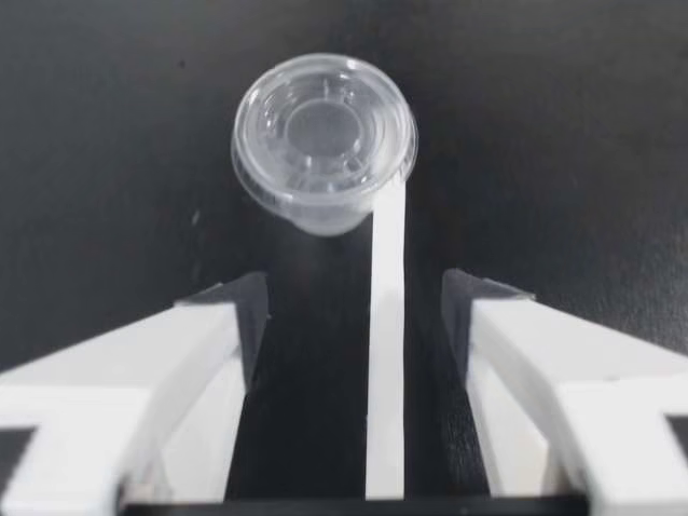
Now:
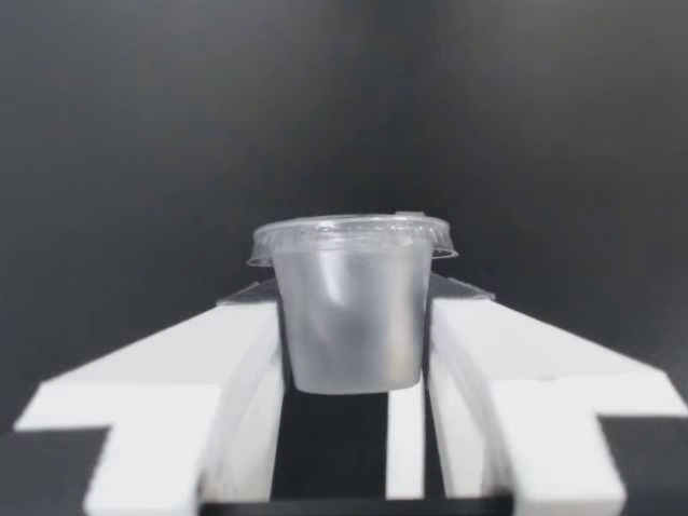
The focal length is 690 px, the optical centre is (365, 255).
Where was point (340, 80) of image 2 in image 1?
out of view
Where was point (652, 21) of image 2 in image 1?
out of view
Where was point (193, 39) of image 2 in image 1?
out of view
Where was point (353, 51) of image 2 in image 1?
out of view
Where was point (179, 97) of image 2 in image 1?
out of view
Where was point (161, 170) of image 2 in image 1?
[146, 52]
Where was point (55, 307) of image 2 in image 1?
[46, 183]
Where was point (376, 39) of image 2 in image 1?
out of view
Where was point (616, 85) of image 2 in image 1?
out of view
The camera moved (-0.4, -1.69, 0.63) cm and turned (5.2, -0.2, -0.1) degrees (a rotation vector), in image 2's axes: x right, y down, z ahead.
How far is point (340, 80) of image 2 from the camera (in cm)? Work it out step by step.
In image 1: out of view, so can't triangulate
Depth by eye ≈ 22.2 cm
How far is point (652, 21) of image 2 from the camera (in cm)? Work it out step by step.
In image 1: out of view, so can't triangulate
Depth by eye ≈ 23.2 cm
